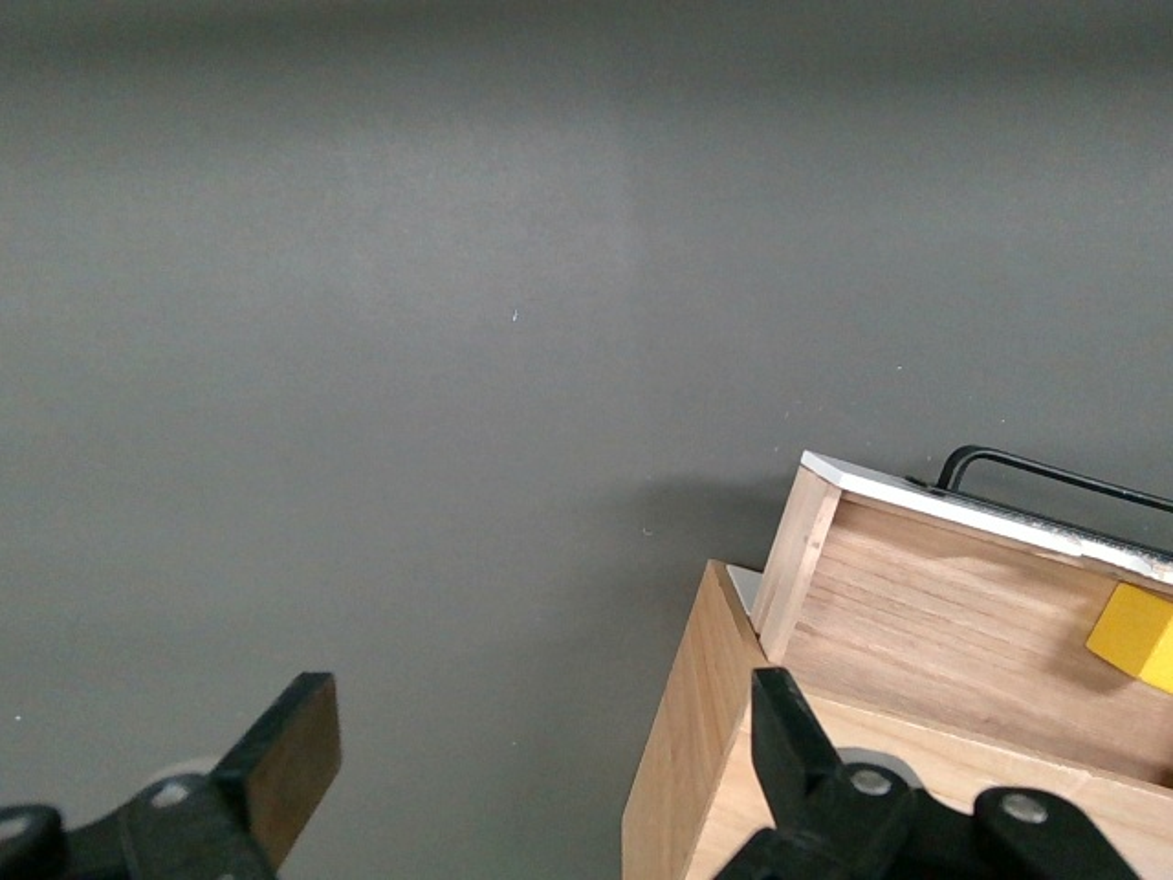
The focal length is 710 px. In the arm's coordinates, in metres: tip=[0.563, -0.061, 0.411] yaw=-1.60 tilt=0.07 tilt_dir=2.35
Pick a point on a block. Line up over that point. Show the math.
Block: pixel (1129, 637)
Spot straight below the gripper: (605, 452)
Offset right in the picture ≈ 0.329 m
Offset up in the picture ≈ -0.100 m
Picture right, in the arm's axes = (cos(yaw), sin(yaw)) = (cos(-1.60), sin(-1.60)) = (-0.029, -1.000)
Picture up, in the arm's axes = (-sin(yaw), cos(yaw)) = (1.000, -0.029)
Move = offset right · picture right + offset up · picture up = 0.329 · (-0.029, -1.000) + (-0.100) · (1.000, -0.029) = (-0.110, -0.326) m
New position = tip + move = (0.563, -0.061) + (-0.110, -0.326) = (0.453, -0.387) m
Length of the move = √((-0.110)² + (-0.326)²) = 0.344 m
Lined up already (within 0.02 m)? 0.344 ≥ 0.02, so no
